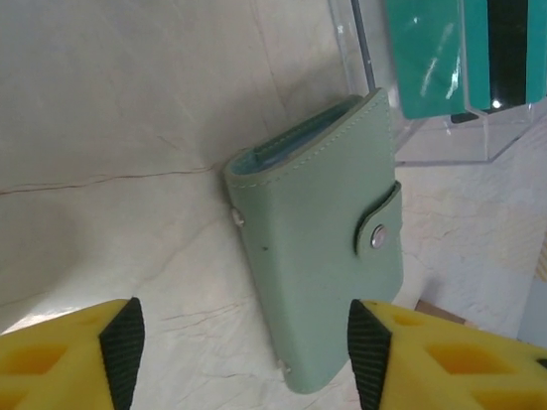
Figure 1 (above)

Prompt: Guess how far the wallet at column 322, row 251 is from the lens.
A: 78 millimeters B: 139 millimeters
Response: B

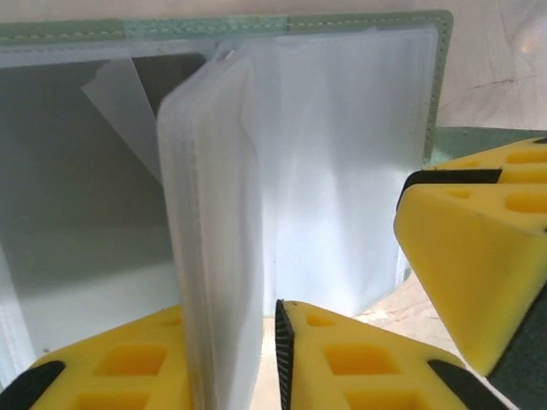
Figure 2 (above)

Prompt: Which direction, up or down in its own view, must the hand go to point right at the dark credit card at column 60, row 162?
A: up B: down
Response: A

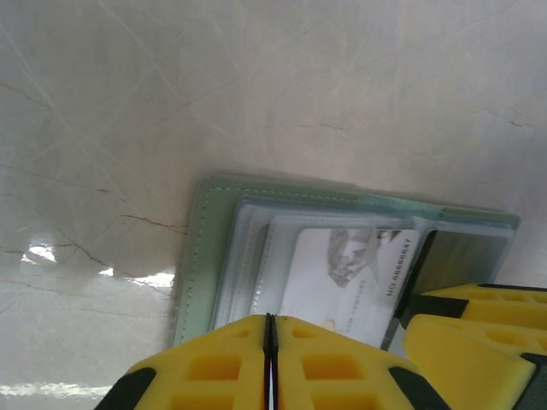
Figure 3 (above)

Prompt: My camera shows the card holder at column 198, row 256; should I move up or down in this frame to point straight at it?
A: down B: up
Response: B

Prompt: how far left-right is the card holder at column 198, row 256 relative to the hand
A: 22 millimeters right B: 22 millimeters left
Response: B

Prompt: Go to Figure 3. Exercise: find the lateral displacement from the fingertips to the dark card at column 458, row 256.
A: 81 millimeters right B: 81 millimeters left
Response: A

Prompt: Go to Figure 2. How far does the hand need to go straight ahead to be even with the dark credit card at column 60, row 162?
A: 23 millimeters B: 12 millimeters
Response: A

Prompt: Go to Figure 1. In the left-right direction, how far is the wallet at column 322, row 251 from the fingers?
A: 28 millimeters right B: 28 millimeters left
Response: A

